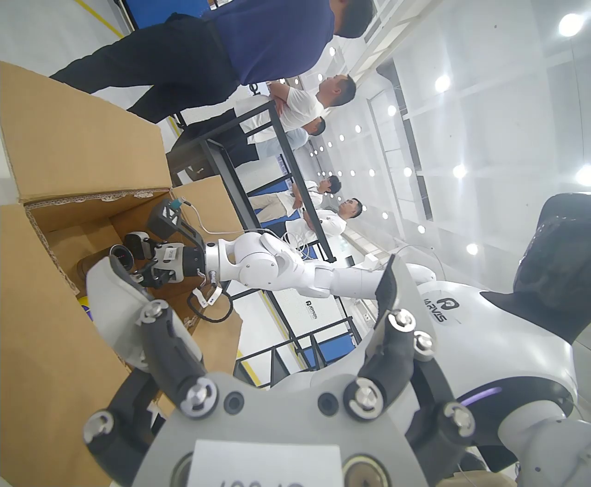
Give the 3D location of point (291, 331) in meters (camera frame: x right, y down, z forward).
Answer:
(0.139, 1.349, 3.541)

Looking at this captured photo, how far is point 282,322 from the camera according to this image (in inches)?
137.11

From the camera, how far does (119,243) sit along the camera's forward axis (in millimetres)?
458

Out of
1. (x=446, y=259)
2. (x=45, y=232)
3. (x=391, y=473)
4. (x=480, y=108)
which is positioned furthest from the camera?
(x=446, y=259)

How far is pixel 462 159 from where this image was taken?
4.324 meters

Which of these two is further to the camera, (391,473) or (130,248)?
(130,248)

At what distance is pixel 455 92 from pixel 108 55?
5484mm

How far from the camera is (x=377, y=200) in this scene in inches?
253.27

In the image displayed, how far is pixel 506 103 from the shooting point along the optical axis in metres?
3.398

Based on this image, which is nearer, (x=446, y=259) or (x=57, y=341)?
(x=57, y=341)

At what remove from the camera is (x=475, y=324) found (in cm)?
34.3

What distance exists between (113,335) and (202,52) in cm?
119.2

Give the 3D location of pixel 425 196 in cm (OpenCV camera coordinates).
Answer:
(357.4, -126.4, 539.5)

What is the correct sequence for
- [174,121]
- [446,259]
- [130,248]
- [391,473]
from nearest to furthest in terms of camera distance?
[391,473]
[130,248]
[174,121]
[446,259]

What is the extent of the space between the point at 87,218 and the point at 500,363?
2.261 ft

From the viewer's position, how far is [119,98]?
172.3 cm

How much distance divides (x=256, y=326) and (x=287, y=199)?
64.59 inches

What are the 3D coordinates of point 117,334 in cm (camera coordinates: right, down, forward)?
(-5.9, 3.1, 7.7)

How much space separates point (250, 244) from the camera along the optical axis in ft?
1.368

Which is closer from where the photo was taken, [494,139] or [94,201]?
[94,201]

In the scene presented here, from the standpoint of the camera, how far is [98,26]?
1738mm

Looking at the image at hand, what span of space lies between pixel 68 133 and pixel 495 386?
0.619 m

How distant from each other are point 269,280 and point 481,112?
5.644m
